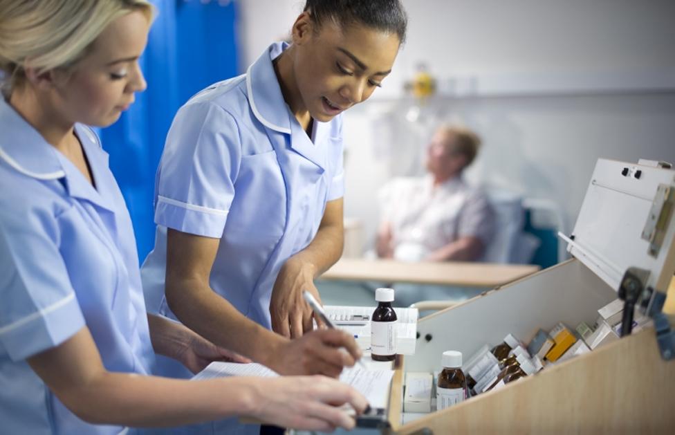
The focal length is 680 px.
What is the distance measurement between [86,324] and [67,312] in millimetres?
142

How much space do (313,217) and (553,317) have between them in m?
0.65

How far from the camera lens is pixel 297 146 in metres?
1.53

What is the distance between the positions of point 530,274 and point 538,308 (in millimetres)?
86

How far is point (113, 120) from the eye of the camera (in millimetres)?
1075

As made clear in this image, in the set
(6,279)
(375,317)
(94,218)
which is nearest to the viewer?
(6,279)

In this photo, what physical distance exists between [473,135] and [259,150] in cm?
370

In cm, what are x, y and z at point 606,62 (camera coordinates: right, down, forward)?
(195, -113, 493)

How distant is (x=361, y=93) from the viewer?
1.39 meters

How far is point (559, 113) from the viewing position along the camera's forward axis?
16.4ft

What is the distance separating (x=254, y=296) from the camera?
1.57m

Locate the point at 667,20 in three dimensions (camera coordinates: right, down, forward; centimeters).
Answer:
(233, -139, 480)

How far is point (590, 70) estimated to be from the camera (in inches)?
195

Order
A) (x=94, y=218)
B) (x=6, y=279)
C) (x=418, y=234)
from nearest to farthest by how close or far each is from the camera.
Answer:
(x=6, y=279) < (x=94, y=218) < (x=418, y=234)

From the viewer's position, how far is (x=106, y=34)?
0.99 m

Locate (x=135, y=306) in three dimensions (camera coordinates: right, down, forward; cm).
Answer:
(-37, 17, 126)

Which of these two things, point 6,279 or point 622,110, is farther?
point 622,110

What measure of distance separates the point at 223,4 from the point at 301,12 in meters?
3.99

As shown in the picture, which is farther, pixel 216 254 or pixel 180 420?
pixel 216 254

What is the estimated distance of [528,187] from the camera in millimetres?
5086

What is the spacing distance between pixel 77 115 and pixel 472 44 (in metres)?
4.47

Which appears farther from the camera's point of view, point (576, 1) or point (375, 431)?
point (576, 1)

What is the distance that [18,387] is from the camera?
1.06m
